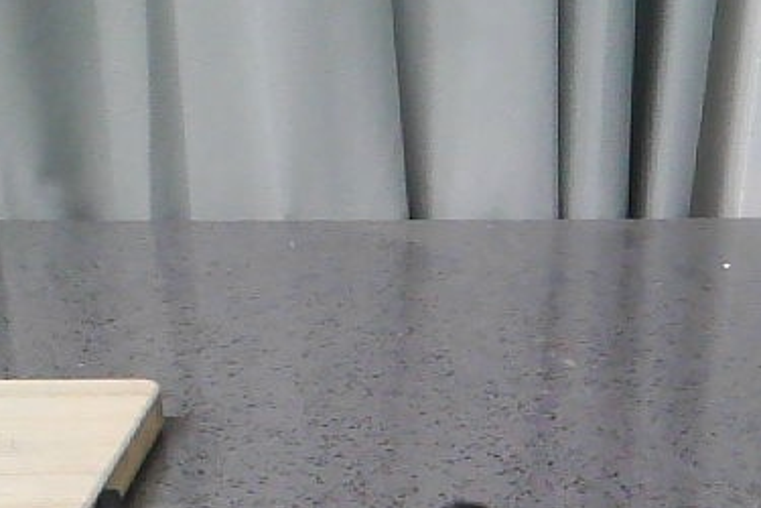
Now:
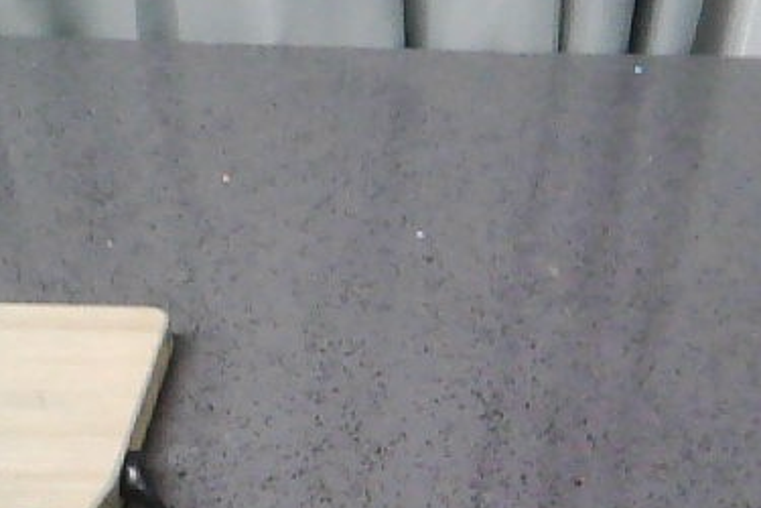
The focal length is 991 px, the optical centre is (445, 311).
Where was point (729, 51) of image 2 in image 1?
[726, 214]
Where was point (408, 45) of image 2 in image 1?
[413, 218]
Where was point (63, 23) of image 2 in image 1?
[78, 208]
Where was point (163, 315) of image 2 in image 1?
[155, 385]
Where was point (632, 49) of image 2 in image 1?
[631, 216]
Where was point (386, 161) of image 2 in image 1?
[392, 291]
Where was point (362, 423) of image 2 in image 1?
[368, 480]
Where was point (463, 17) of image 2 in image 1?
[465, 193]
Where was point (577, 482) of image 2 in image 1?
out of view
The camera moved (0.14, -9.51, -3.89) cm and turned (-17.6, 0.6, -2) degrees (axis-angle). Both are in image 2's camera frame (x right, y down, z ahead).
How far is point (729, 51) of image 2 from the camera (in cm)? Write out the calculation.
Same point in image 1: (726, 214)
Lens distortion: small
Without the rotation = (726, 214) rotated by (17.6, -0.6, 2) degrees = (746, -102)
Parallax in y = -102 - 51 = -153 px
Pixels from centre = -102 - 311 = -413 px
Depth = (focal length * move down - pixels from centre * move ahead) / parallax = (991 * (-9.51) - (-413) * (-3.89)) / (-153) = (-9424.41 - 1606.57) / (-153) = -11030.98 / (-153) = 72.1 cm
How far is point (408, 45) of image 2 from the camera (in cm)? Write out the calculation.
Same point in image 1: (413, 218)
Lens distortion: small
Without the rotation = (413, 218) rotated by (17.6, -0.6, 2) degrees = (409, -110)
Parallax in y = -110 - 45 = -155 px
Pixels from centre = -110 - 311 = -421 px
Depth = (focal length * move down - pixels from centre * move ahead) / parallax = (991 * (-9.51) - (-421) * (-3.89)) / (-155) = (-9424.41 - 1637.69) / (-155) = -11062.1 / (-155) = 71.4 cm
